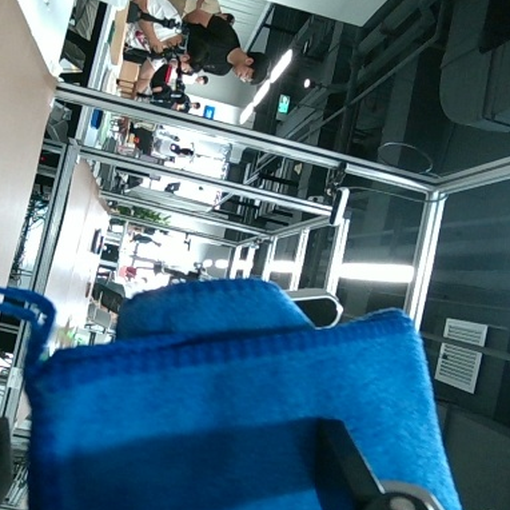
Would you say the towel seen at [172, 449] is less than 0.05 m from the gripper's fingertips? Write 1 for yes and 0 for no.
1

